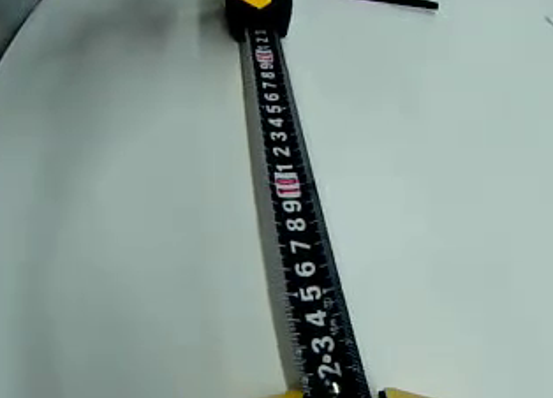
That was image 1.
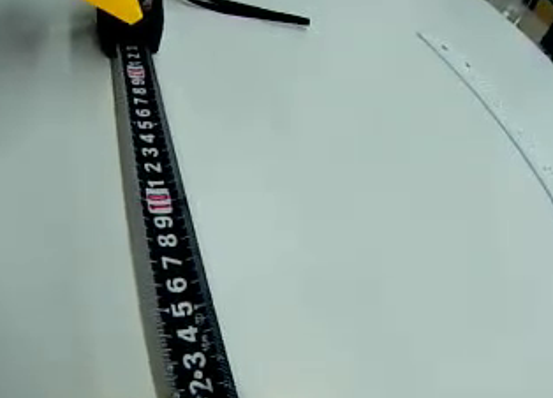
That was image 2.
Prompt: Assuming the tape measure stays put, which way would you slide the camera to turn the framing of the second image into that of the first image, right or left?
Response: Left.

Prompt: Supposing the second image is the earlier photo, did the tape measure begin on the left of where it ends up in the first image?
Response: Yes.

